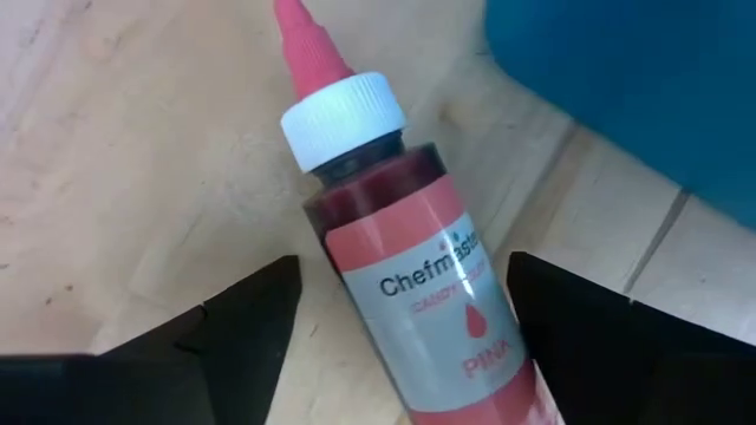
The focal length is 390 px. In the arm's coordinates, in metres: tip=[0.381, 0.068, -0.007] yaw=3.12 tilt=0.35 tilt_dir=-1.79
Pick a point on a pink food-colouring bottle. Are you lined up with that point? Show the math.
Pink food-colouring bottle: pixel (408, 266)
Going straight down, the gripper lands at: (414, 275)
Offset right in the picture ≈ -0.006 m
Offset up in the picture ≈ 0.007 m
Picture right, in the arm's axes = (cos(yaw), sin(yaw)) = (cos(3.12), sin(3.12)) = (-1.000, 0.022)
Picture up, in the arm's axes = (-sin(yaw), cos(yaw)) = (-0.022, -1.000)
Move = offset right × picture right + offset up × picture up = -0.006 × (-1.000, 0.022) + 0.007 × (-0.022, -1.000) = (0.006, -0.007) m
New position = tip + move = (0.381, 0.068) + (0.006, -0.007) = (0.387, 0.061) m
Length of the move = √(0.006² + (-0.007)²) = 0.009 m
Lined up (within 0.02 m)? 0.009 < 0.02, so yes
